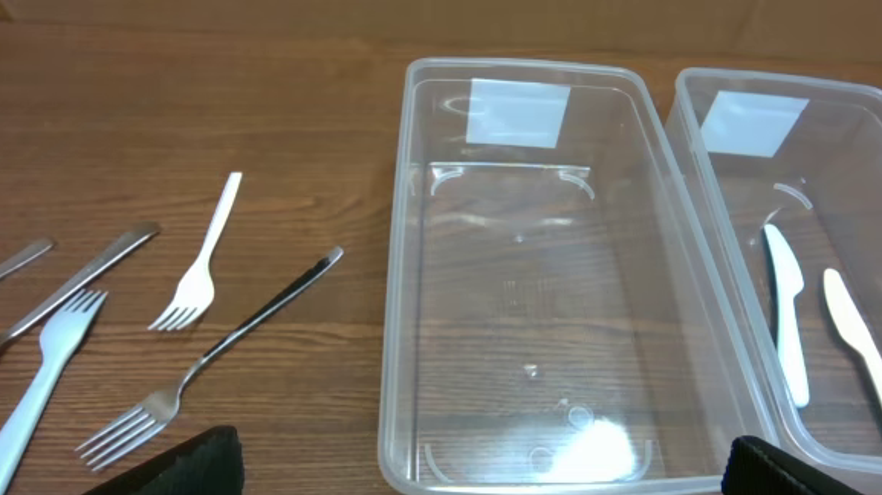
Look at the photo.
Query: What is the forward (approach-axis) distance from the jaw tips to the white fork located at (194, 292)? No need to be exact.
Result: 24 centimeters.
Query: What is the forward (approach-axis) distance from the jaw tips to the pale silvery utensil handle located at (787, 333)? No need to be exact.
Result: 24 centimeters.
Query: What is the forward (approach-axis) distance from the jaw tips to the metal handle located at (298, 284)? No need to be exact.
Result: 26 centimeters.
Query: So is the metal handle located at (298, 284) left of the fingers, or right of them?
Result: Left.
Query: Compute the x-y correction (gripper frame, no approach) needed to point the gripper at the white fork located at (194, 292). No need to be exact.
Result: 21 centimeters to the left / 9 centimeters down.
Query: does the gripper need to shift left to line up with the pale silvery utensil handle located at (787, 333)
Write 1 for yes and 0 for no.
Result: 0
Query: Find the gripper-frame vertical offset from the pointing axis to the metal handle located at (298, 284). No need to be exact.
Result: 9 centimeters down.
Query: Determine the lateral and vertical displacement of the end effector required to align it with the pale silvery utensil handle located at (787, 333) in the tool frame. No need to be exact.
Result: 23 centimeters to the right / 13 centimeters down.
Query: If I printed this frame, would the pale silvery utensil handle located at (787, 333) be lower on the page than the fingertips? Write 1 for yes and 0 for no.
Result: 0.
